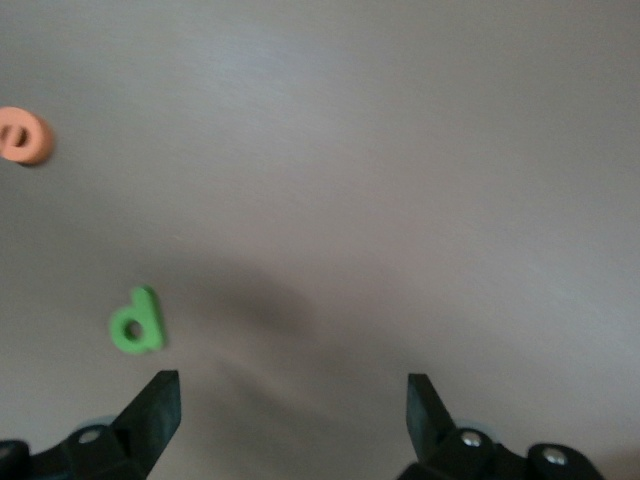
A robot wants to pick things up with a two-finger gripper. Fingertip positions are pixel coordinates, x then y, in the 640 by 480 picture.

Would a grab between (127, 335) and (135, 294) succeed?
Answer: No

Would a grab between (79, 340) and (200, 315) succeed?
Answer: Yes

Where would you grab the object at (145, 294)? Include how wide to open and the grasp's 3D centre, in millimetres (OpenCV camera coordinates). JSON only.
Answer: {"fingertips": [[94, 322], [183, 312]], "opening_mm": 47, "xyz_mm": [-96, 40, 202]}

